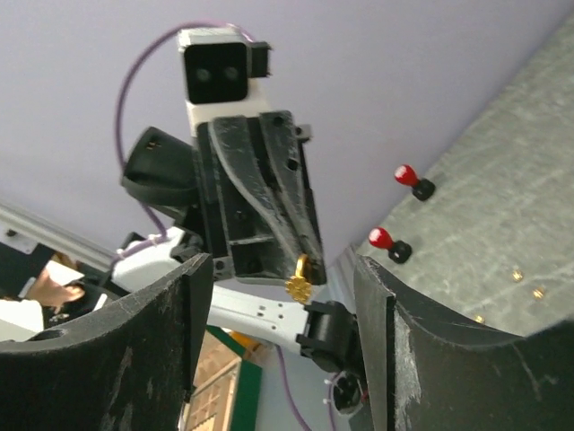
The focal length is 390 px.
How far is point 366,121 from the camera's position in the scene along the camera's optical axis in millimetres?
735

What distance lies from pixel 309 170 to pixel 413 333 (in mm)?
708

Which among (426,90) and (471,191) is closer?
(471,191)

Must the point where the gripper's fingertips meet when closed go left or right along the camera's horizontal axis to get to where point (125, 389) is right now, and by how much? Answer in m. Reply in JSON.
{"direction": "left", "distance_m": 0.030}

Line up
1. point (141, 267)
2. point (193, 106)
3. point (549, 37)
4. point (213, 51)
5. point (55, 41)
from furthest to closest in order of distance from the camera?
1. point (549, 37)
2. point (55, 41)
3. point (141, 267)
4. point (193, 106)
5. point (213, 51)

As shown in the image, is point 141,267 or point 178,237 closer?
point 178,237

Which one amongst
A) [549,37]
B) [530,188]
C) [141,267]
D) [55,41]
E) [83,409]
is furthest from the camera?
[549,37]

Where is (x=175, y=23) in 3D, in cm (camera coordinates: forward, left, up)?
(63.6, 18.2, 31.3)

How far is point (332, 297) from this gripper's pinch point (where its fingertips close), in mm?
689

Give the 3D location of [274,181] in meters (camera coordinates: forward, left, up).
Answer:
(0.219, 0.007, 0.019)

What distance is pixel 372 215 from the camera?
831 millimetres

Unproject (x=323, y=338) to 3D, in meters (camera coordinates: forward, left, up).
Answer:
(0.537, -0.050, -0.169)

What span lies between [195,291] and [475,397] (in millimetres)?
92

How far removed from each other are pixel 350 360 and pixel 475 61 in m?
0.572

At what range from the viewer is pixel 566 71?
0.600m

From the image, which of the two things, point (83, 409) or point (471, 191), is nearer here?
point (83, 409)

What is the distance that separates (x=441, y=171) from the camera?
737 mm

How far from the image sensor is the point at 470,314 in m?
0.524

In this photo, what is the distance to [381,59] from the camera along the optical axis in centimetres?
68.6

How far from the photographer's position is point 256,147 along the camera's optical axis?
232mm

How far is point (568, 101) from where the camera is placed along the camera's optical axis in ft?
1.861

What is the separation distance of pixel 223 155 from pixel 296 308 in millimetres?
383

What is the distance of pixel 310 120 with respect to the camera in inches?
28.57

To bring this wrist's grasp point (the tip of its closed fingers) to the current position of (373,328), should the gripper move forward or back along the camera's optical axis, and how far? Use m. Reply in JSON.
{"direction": "back", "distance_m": 0.042}

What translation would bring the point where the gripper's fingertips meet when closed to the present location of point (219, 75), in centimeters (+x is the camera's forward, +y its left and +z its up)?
(10.0, 4.2, 10.7)

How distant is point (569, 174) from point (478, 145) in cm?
19.9
